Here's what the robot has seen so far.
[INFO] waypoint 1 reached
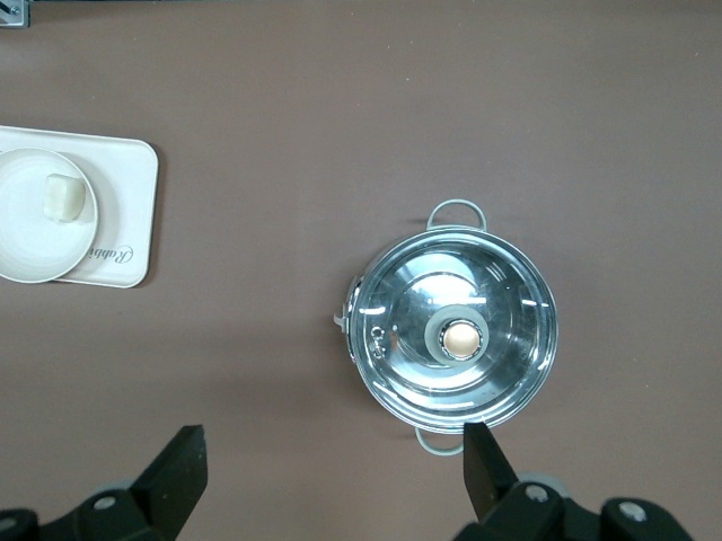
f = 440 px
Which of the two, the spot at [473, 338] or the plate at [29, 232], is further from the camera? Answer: the plate at [29, 232]
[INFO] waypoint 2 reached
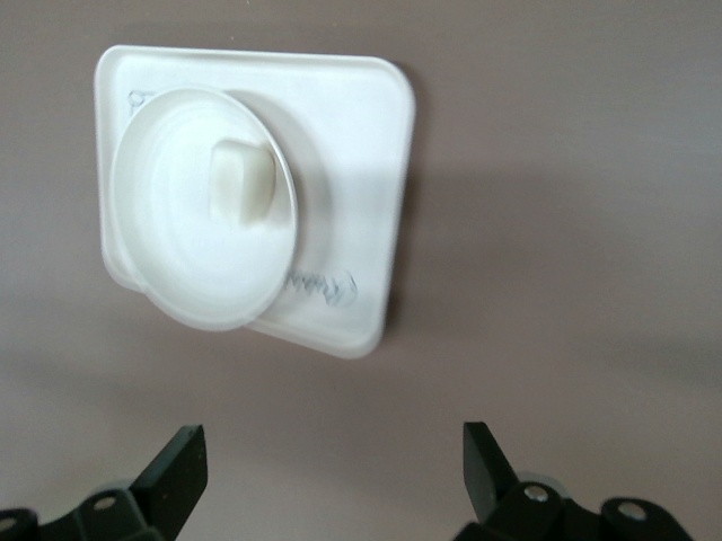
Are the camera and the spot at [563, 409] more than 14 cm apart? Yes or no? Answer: yes
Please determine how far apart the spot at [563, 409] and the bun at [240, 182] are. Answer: ~29.7 cm
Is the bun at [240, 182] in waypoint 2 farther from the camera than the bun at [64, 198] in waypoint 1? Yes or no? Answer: no
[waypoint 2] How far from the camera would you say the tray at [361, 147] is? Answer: ~31.8 cm
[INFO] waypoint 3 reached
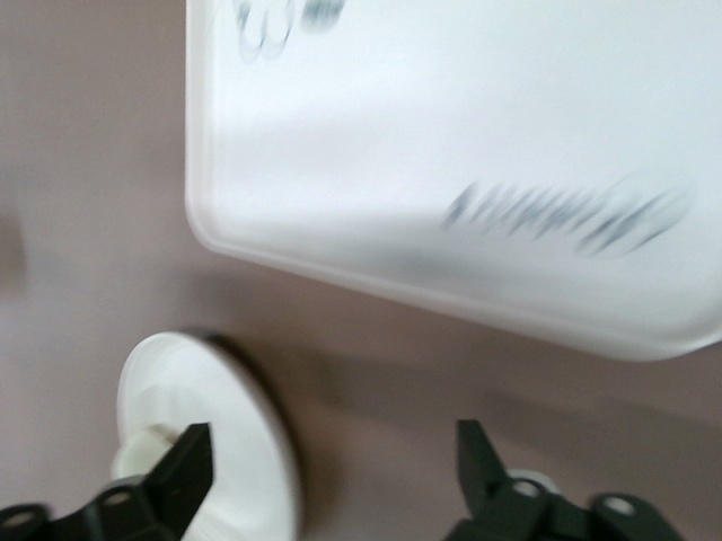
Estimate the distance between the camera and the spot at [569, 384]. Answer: ~18.6 cm
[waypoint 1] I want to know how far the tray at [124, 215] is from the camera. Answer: ~64.4 cm
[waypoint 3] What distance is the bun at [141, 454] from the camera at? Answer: ~34.3 cm
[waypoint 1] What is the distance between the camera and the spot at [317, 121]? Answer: ~63.5 cm
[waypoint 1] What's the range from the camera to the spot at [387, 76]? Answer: ~63.0 cm
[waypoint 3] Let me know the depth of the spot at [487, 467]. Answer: ~11.8 cm
